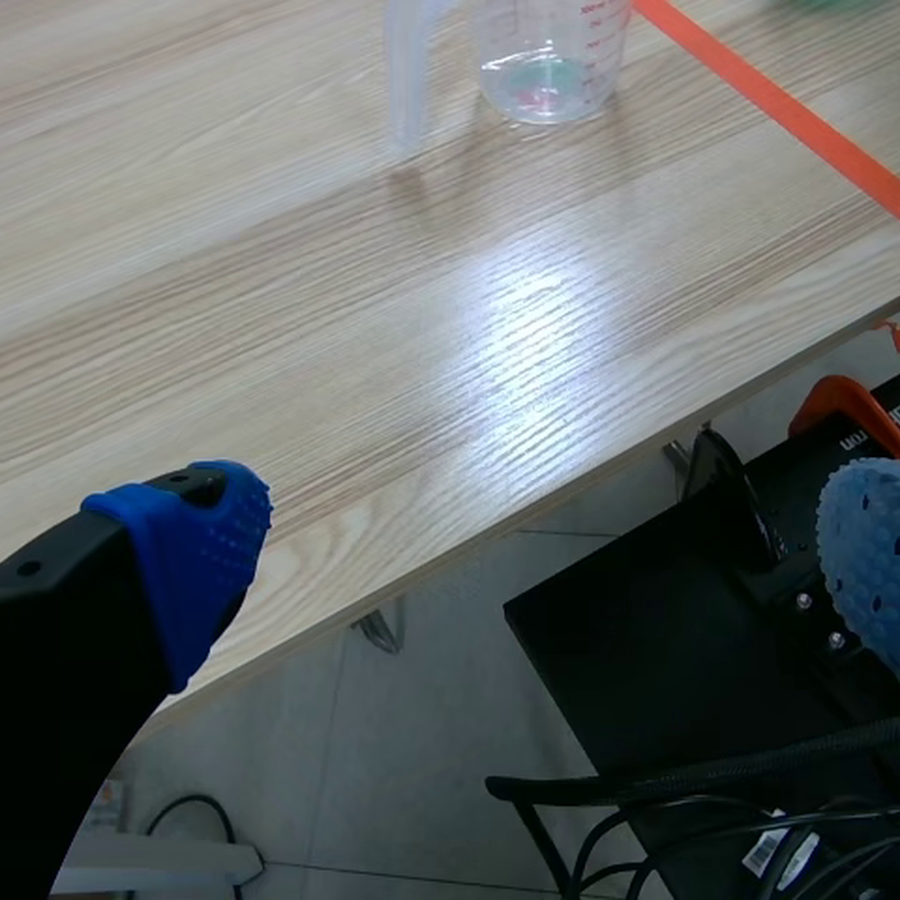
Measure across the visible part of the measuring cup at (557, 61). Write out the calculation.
Physical size ~ 7.1 cm
Opposite edges: (477, 61), (619, 61)
Size in the image = 619 - 477 = 142 px
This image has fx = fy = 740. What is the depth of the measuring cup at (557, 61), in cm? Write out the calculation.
Distance from the camera = focal length * physical size / size in the image = 740 * 7.1 / 142 = 37.0 cm
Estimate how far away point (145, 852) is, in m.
0.615
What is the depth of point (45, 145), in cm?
40.5
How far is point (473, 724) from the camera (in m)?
0.951
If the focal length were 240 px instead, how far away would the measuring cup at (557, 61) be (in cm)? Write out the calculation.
Distance from the camera = focal length * physical size / size in the image = 240 * 7.1 / 142 = 12.0 cm
